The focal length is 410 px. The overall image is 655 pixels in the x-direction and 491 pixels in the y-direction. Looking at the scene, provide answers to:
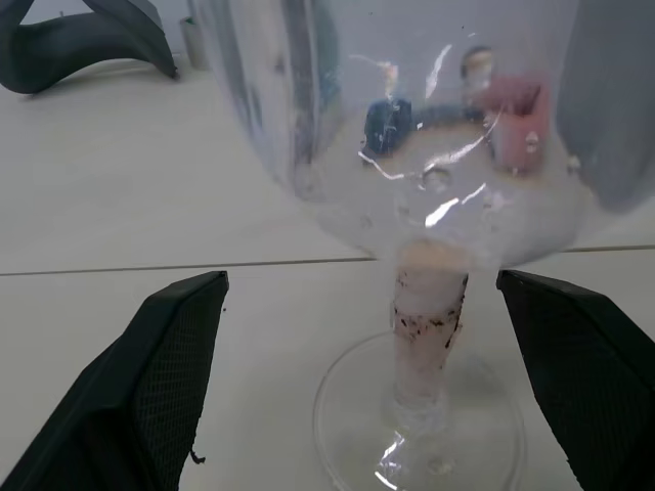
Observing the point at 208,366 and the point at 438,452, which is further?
the point at 438,452

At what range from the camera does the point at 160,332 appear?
6.5 centimetres

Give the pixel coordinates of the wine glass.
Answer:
(409, 134)

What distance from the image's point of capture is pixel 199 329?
79 mm

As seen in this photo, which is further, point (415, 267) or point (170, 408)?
point (415, 267)

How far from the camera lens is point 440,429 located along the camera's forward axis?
0.433ft

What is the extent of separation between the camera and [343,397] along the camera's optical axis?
0.467 feet

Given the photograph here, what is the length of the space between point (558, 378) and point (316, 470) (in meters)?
0.082

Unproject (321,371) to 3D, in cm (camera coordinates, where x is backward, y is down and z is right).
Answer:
(-14.9, 4.7, -0.3)

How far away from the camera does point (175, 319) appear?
69mm

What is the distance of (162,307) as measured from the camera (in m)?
0.071

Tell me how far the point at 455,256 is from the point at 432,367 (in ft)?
0.132

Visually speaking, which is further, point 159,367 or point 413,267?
point 413,267

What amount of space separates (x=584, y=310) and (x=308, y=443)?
0.097m

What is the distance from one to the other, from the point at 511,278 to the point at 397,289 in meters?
0.027

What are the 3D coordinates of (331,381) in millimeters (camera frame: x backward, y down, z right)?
(-147, 50, 1)

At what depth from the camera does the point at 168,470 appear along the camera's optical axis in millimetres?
64

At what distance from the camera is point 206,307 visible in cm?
8.5
